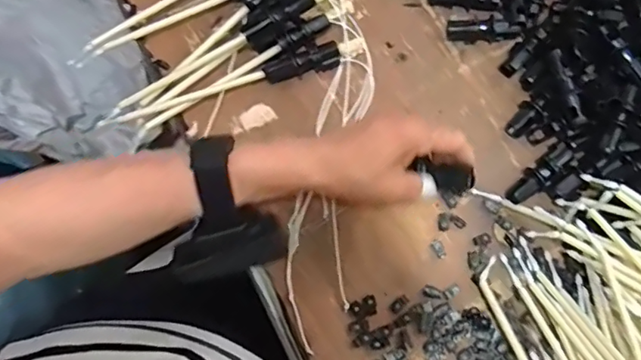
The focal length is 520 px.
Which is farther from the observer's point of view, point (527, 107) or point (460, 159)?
point (527, 107)

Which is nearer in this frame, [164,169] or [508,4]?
[164,169]

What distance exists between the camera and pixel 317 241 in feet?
1.439

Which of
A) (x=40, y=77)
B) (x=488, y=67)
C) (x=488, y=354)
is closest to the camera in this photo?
(x=488, y=354)

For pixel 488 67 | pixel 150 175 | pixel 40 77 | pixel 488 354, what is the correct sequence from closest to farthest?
pixel 150 175 < pixel 488 354 < pixel 488 67 < pixel 40 77

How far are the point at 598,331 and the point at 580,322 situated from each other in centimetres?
1.4

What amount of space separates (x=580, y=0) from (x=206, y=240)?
37.8cm

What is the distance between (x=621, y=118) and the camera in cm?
39.2

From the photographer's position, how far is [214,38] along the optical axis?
454 millimetres

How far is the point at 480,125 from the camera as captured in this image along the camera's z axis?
44.7 centimetres

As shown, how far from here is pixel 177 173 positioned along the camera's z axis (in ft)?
1.132

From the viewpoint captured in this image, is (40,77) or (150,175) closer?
(150,175)

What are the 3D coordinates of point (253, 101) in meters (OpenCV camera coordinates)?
(-0.056, -0.070, 0.471)

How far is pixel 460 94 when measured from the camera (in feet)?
1.487

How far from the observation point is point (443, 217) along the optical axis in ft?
1.420

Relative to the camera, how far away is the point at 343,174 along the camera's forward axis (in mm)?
358

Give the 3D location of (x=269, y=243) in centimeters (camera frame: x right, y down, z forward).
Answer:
(-3.2, 4.3, 37.5)

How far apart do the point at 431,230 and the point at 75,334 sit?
0.274 meters

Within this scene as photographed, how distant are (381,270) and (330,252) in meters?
0.045

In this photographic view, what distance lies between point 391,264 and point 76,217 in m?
0.225

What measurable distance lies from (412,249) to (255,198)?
14.3cm

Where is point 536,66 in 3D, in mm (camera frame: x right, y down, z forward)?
(191, -101, 431)

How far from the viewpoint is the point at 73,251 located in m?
0.351
